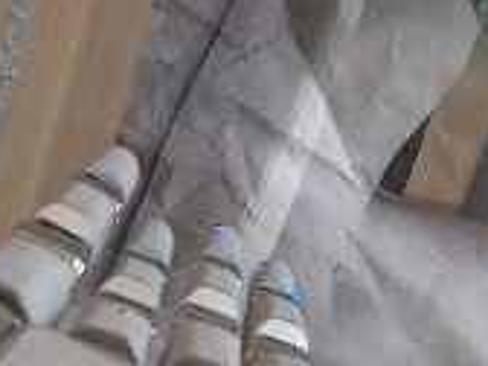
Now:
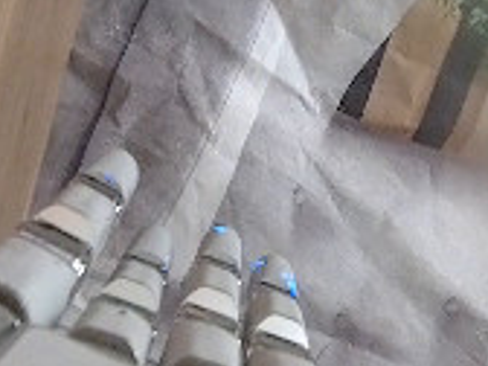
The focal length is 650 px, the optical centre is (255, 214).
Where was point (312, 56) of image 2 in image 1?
[353, 133]
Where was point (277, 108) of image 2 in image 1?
[318, 185]
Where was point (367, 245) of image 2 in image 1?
[409, 324]
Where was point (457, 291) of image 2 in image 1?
out of view
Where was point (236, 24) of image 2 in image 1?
[277, 102]
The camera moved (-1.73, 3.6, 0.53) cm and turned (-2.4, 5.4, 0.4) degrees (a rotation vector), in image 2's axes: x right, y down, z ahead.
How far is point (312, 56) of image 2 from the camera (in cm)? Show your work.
Match in image 1: (353, 133)
Lens distortion: small, but non-square pixels can throw off triangulation
Estimated depth ≈ 55.0 cm
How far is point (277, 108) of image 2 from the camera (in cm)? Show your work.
Match in image 1: (318, 185)
Lens distortion: small, but non-square pixels can throw off triangulation
Estimated depth ≈ 53.8 cm
